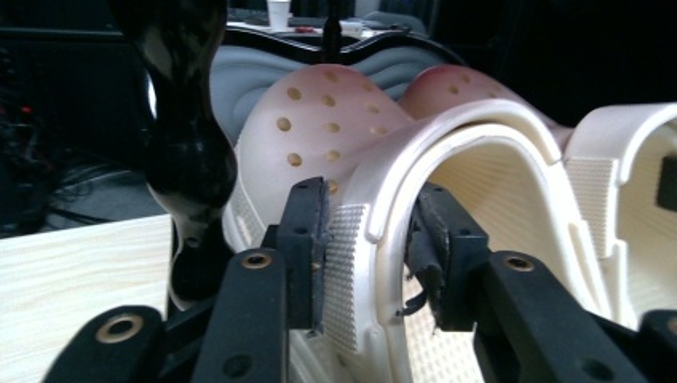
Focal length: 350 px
The camera sees the spot at pixel (497, 29) at a depth of 1.219m.
Measured from the camera, the spot at pixel (61, 107) is 1.542m away.
Seen from the camera, of the spot at pixel (449, 61) and the spot at pixel (518, 201) the further one is the spot at pixel (449, 61).
